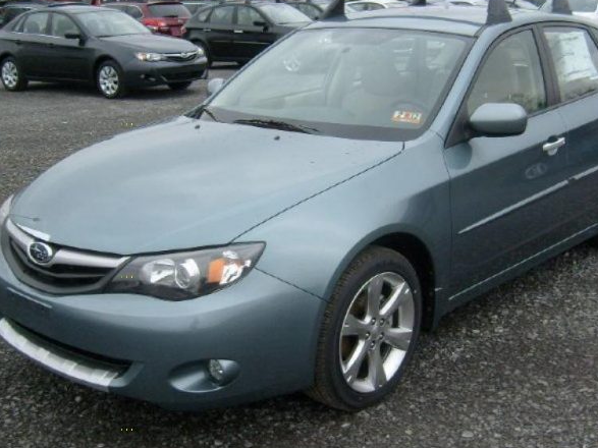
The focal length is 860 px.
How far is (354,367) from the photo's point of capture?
3.47 m

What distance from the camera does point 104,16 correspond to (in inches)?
614

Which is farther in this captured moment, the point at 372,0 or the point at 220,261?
the point at 372,0

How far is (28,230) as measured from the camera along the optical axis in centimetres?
347

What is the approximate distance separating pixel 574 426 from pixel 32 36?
14183 mm

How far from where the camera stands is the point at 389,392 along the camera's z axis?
3.68m

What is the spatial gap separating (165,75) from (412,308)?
11505mm

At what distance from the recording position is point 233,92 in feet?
15.9

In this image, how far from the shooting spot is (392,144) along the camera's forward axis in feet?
12.6

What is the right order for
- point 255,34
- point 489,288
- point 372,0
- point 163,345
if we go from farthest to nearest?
1. point 255,34
2. point 372,0
3. point 489,288
4. point 163,345

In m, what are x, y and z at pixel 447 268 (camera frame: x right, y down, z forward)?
(0.68, 0.20, 3.90)

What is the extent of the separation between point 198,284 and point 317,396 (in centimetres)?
73

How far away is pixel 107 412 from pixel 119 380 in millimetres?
531

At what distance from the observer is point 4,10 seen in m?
20.9

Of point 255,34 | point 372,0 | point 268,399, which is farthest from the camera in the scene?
point 255,34

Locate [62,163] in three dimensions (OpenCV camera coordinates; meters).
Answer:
(-1.12, -0.29, 4.13)

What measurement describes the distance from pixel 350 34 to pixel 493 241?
1424 millimetres

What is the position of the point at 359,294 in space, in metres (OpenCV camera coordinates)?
(0.24, 0.28, 3.42)

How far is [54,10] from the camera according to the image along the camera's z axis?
618 inches

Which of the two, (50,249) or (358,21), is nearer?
(50,249)

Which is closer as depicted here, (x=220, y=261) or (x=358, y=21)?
(x=220, y=261)

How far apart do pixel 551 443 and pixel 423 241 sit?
0.97 m

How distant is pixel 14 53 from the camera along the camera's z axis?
15919 millimetres
